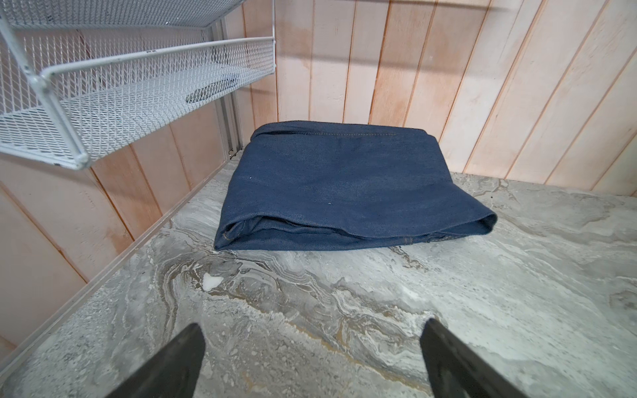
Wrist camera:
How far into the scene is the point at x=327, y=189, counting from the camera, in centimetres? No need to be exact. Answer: 30 centimetres
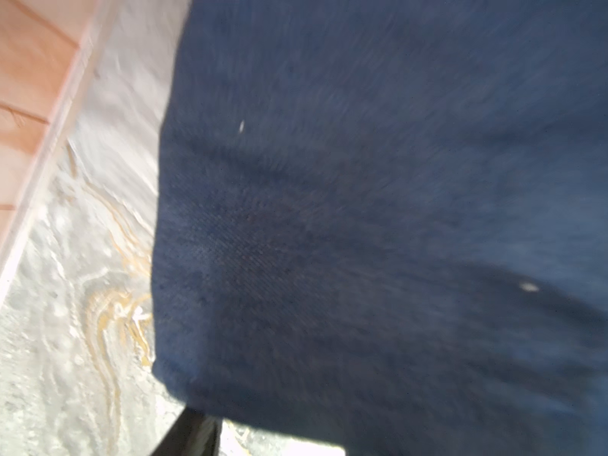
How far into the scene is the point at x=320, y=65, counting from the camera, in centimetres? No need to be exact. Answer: 10 centimetres
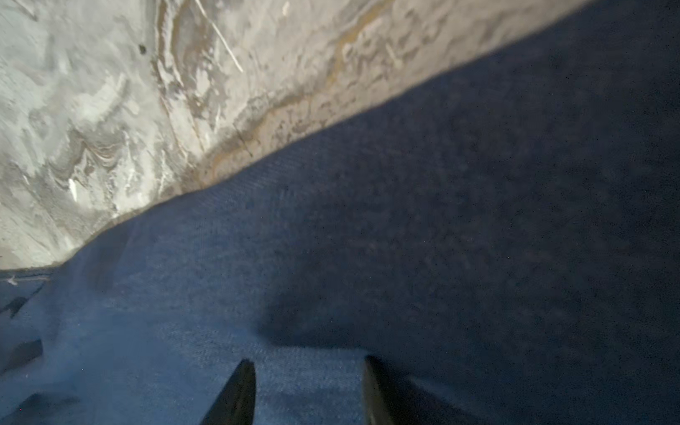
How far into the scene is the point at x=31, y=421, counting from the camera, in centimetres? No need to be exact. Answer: 24 centimetres
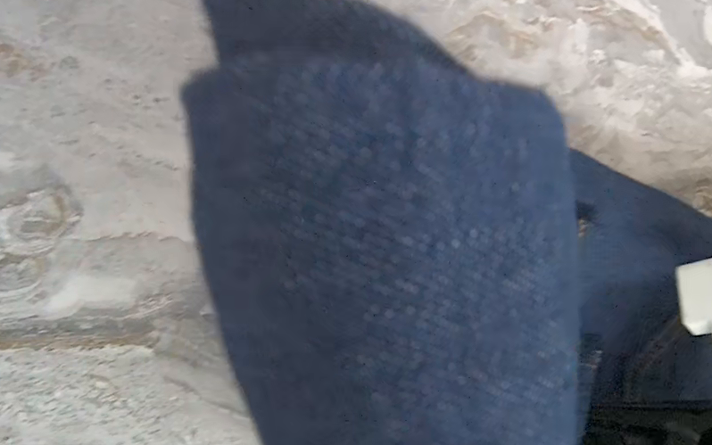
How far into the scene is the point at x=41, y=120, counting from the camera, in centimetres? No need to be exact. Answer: 30 centimetres
